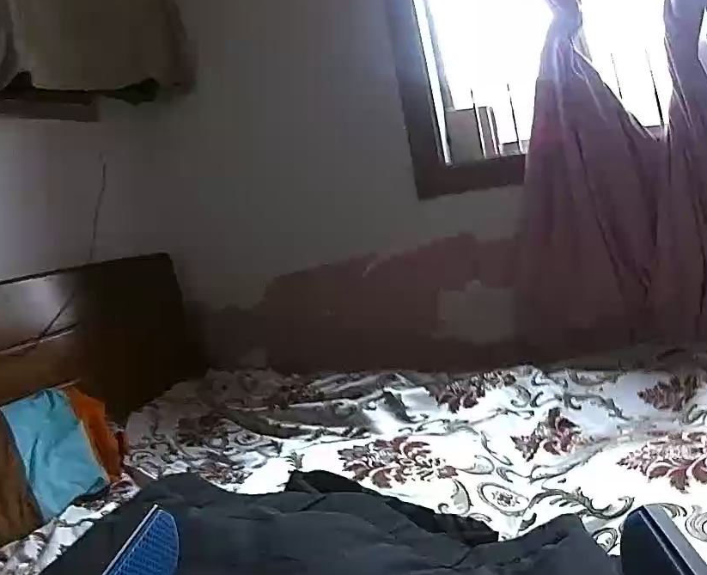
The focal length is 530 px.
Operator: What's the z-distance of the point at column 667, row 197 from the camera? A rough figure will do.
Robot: 106 cm.
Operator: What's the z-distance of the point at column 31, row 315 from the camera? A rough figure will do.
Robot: 118 cm.
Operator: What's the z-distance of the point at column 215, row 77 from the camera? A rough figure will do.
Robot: 162 cm.
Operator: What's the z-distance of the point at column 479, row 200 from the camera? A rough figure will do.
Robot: 132 cm.
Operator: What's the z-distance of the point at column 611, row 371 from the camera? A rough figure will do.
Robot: 95 cm.
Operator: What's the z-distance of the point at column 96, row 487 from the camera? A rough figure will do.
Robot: 98 cm.
